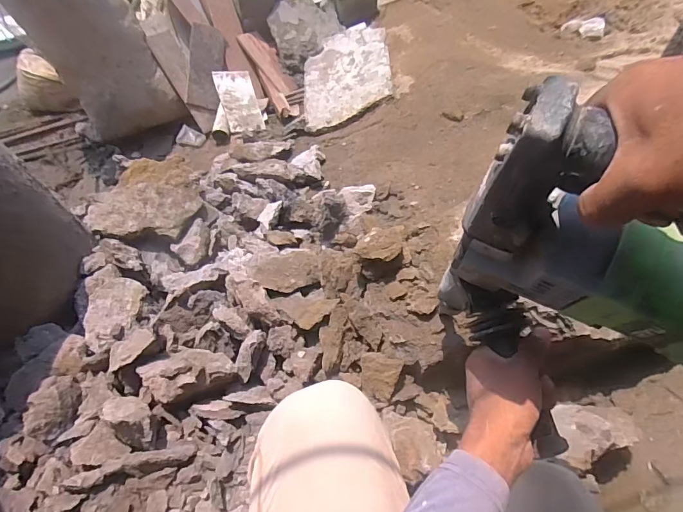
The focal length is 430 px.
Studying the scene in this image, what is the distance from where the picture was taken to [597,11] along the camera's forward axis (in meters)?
2.01

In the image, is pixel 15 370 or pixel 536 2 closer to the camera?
pixel 15 370

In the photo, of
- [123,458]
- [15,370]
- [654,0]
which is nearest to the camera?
[123,458]

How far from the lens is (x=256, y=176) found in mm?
1179

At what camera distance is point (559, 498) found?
0.56 m

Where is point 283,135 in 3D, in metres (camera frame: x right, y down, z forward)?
(-0.209, -0.433, 1.550)

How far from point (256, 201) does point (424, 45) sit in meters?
1.05

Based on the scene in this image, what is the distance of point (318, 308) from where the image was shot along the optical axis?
0.83 m

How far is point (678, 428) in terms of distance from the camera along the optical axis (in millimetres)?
797

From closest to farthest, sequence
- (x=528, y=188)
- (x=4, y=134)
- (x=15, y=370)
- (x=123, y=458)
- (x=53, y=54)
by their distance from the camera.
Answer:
(x=528, y=188), (x=123, y=458), (x=15, y=370), (x=53, y=54), (x=4, y=134)

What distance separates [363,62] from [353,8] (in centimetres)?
39.4

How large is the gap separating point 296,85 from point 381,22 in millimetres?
502

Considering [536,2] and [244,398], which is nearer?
[244,398]

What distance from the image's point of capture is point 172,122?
1.53 m

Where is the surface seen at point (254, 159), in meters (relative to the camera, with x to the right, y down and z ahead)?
(-0.266, -0.295, 1.328)

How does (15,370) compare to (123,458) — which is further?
(15,370)

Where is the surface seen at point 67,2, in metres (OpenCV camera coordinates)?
(-0.773, -0.715, 1.218)

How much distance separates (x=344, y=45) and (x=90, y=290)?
124.0cm

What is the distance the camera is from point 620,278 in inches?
11.65

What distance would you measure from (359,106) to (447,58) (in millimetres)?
374

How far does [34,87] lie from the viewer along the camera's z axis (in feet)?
5.30

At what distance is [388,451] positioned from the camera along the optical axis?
0.47m

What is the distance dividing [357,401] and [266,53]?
1560 mm
